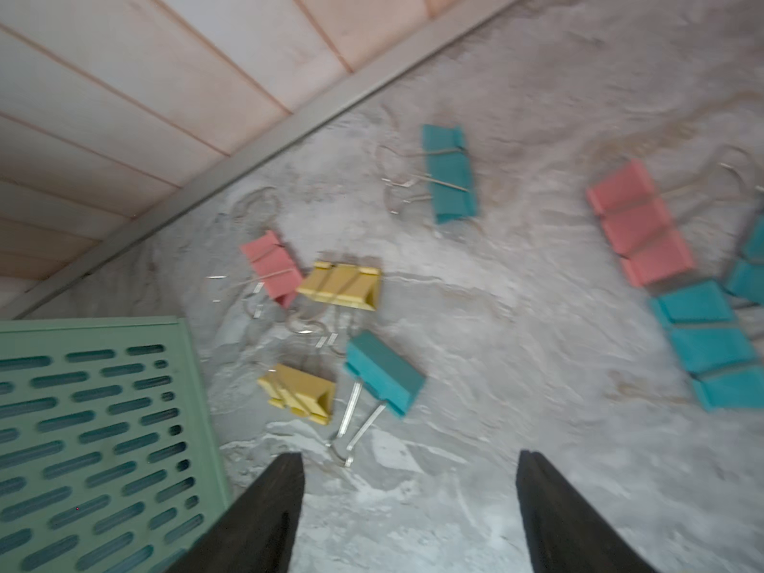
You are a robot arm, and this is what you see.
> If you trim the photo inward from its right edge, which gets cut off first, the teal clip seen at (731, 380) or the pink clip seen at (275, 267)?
the teal clip
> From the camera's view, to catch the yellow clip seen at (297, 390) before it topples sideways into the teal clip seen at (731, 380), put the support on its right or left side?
right
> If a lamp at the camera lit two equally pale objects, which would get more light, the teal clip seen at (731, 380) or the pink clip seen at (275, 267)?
the teal clip
